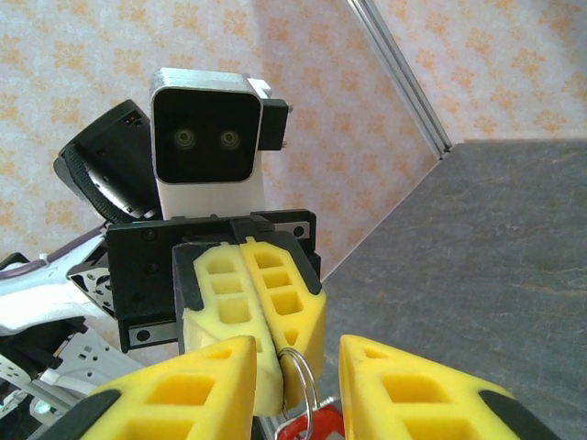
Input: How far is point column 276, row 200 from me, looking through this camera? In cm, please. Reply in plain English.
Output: It's roughly 82.2cm from the lens.
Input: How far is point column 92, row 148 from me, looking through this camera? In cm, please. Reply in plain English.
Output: It's roughly 20.2cm from the lens.
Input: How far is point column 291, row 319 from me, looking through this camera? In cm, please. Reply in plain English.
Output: It's roughly 12.0cm from the lens.
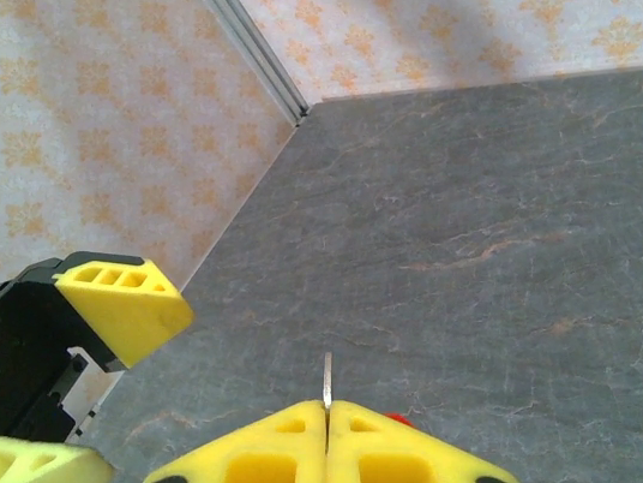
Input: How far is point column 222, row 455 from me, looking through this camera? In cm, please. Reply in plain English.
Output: It's roughly 7.0cm from the lens.
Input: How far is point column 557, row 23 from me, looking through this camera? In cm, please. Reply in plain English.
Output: It's roughly 55.6cm from the lens.
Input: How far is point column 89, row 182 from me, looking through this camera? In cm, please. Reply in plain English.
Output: It's roughly 70.5cm from the lens.
